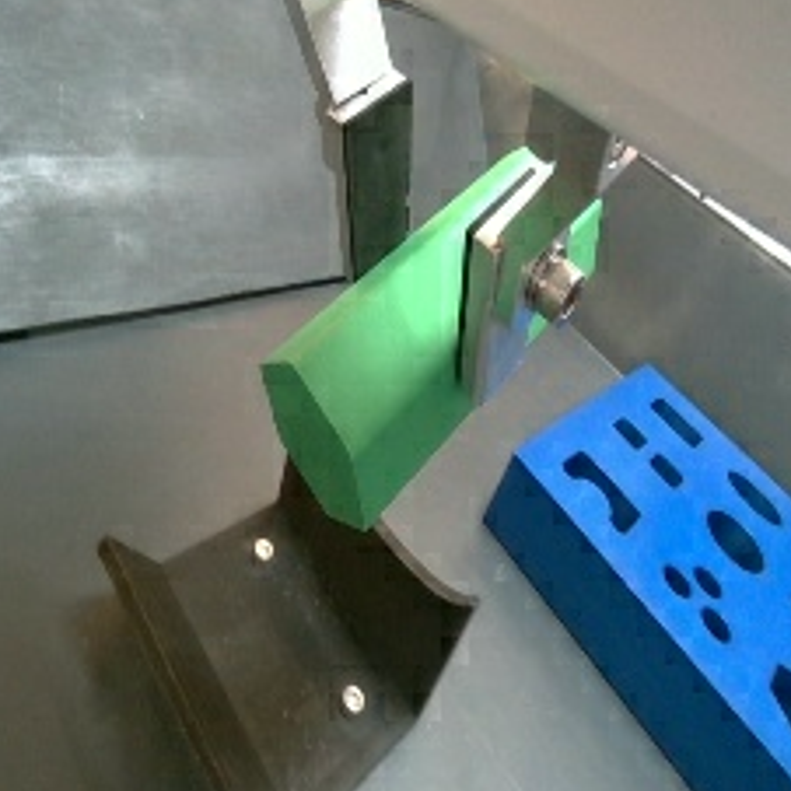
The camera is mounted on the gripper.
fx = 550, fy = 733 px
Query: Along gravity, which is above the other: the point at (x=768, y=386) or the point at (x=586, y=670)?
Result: point at (x=768, y=386)
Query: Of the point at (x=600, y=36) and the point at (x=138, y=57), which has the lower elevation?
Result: point at (x=138, y=57)
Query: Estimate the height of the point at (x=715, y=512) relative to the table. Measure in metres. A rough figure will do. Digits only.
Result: 0.05
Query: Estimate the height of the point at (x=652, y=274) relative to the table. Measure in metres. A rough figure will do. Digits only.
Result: 0.08
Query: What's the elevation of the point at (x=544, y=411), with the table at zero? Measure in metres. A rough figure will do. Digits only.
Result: 0.00
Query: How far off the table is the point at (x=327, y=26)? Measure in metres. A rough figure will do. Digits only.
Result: 0.21
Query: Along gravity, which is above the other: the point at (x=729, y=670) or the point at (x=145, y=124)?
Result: point at (x=145, y=124)
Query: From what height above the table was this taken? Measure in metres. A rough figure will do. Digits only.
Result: 0.24
